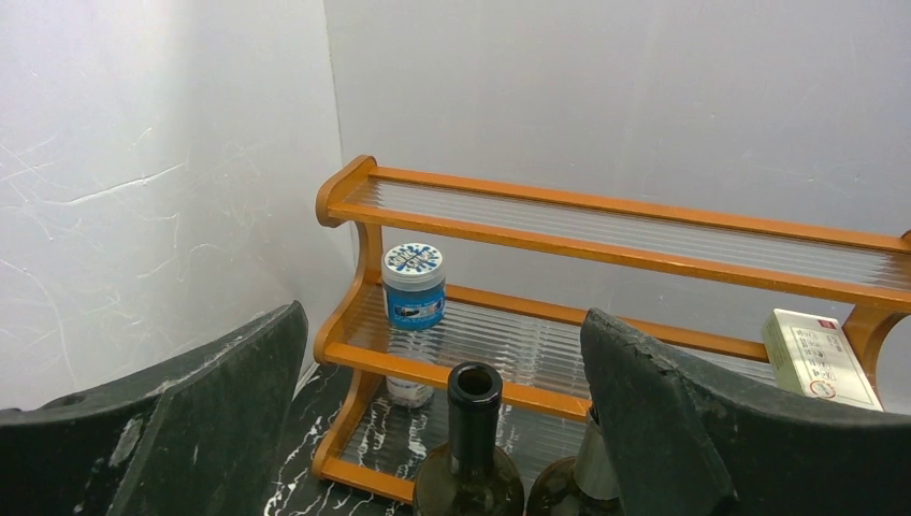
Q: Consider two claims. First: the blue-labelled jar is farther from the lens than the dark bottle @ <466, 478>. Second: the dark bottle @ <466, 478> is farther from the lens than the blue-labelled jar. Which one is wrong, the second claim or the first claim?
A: the second claim
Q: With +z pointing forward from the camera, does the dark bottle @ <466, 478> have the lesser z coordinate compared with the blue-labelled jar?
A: yes
